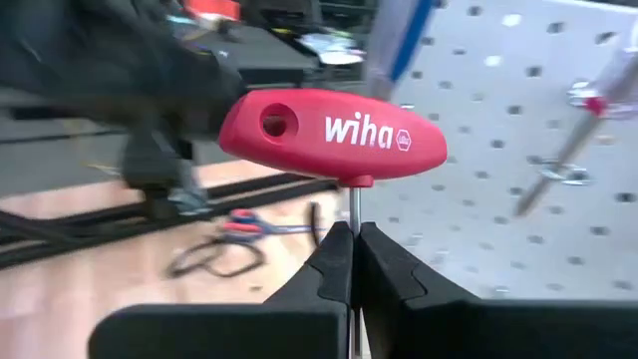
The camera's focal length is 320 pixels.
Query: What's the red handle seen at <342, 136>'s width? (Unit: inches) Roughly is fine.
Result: approx. 1 in
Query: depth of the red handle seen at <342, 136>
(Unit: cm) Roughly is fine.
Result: approx. 9 cm
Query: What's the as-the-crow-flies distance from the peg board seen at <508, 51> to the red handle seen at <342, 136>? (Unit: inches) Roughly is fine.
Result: approx. 7 in
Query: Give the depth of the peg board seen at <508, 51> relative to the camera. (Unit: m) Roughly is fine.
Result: approx. 0.21 m
